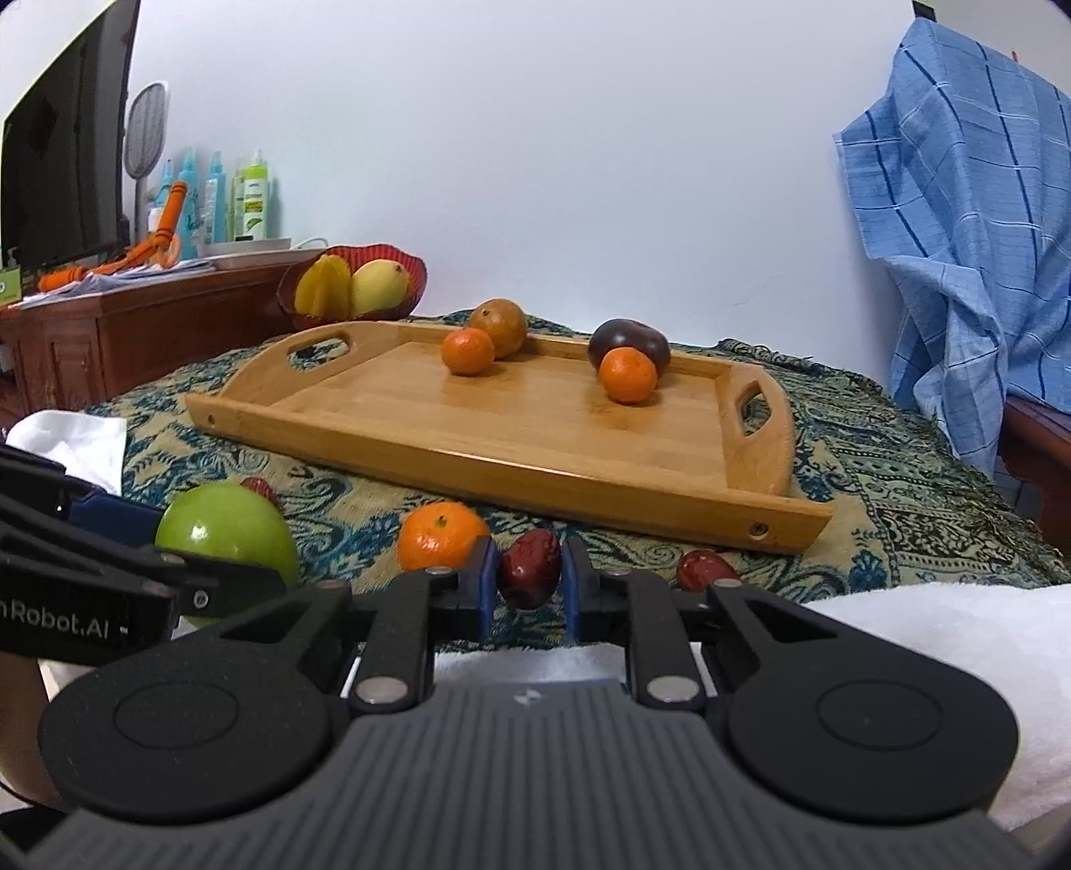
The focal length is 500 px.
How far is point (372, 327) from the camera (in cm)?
46.3
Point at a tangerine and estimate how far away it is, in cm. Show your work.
Position in the image: (626, 373)
Edges: (602, 359), (651, 392)
Span in pixels = √((651 − 602)² + (392 − 359)²) = 59 px
Physical span ≈ 4.1 cm
Distance from the camera = focal length × physical span ÷ span in pixels = 500 × 4.1 ÷ 59 = 34.7 cm
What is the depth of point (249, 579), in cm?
13.3
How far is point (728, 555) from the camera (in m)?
0.205
